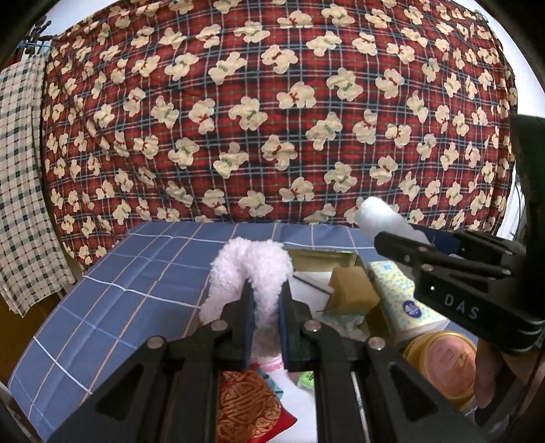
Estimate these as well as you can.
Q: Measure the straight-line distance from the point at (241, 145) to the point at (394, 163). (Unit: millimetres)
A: 351 millimetres
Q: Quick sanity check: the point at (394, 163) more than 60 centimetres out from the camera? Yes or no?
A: no
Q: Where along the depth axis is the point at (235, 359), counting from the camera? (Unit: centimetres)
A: 6.0 centimetres
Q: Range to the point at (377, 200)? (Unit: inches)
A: 6.4 inches
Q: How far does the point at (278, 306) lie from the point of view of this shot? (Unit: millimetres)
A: 102 millimetres
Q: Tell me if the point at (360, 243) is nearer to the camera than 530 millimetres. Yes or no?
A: yes
